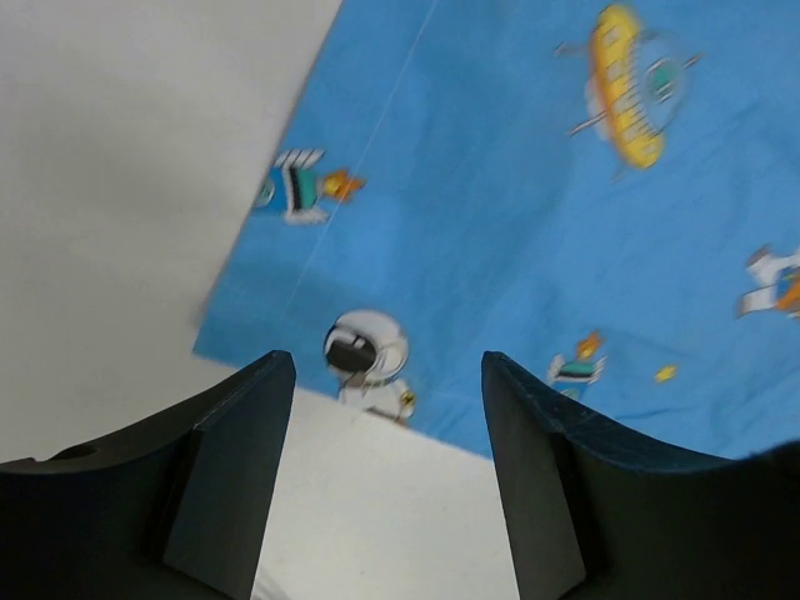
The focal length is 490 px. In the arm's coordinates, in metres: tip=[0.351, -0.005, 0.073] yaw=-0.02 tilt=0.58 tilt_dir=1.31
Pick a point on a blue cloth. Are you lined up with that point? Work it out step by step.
Blue cloth: pixel (493, 231)
Spot straight below the gripper: (367, 300)
Gap right in the image ≈ 0.052 m
Gap up in the image ≈ 0.028 m
Image right, in the arm's axes = (cos(yaw), sin(yaw)) = (cos(-0.02), sin(-0.02)) = (1.000, -0.020)
Image up, in the arm's axes = (-sin(yaw), cos(yaw)) = (0.020, 1.000)
Move = gap right × image right + gap up × image up = 0.052 × (1.000, -0.020) + 0.028 × (0.020, 1.000) = (0.053, 0.027) m
New position = tip + move = (0.351, -0.005) + (0.053, 0.027) = (0.404, 0.022) m
Distance to move = √(0.053² + 0.027²) = 0.059 m
Lined up (within 0.02 m)? 0.059 ≥ 0.02, so no
